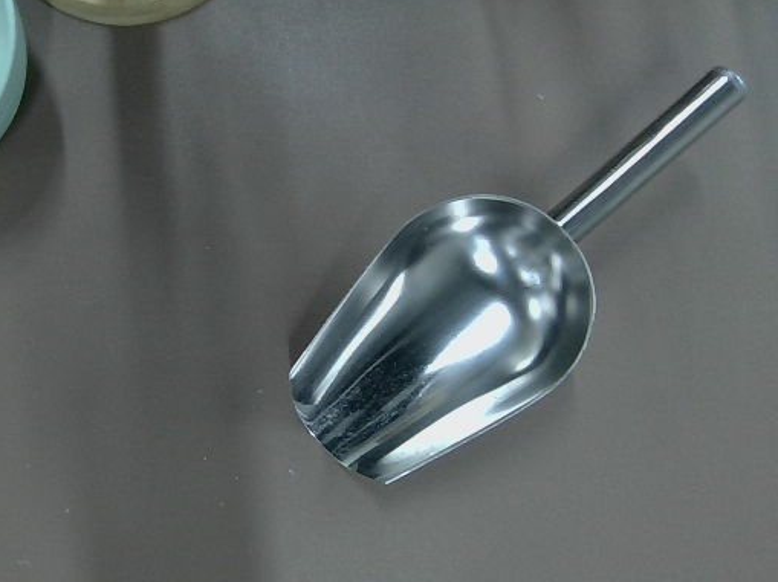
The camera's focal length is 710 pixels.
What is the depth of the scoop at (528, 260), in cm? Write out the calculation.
Real size ≈ 7.9 cm
Edge pixels: (490, 196), (581, 351)
Apparent size = sqrt((581 - 490)^2 + (351 - 196)^2) = 180 px
Distance = focal length * real size / apparent size = 710 * 7.9 / 180 = 31.2 cm
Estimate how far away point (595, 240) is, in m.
0.348
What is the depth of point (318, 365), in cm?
33.7
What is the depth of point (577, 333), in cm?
30.9
